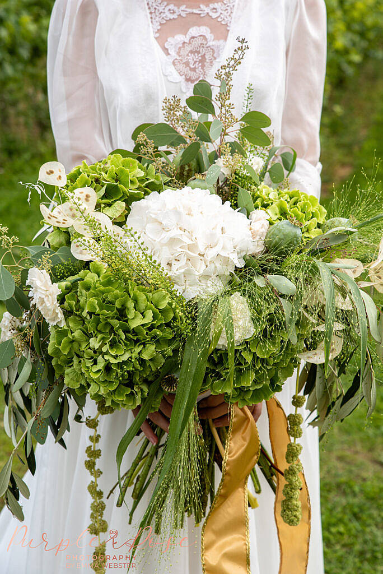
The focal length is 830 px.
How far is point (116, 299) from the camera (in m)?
1.00
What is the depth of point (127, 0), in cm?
136.5
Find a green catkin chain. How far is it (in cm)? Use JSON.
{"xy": [293, 465], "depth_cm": 118.0}
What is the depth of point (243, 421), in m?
1.12
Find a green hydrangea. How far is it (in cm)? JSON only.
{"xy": [112, 337], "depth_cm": 100.4}
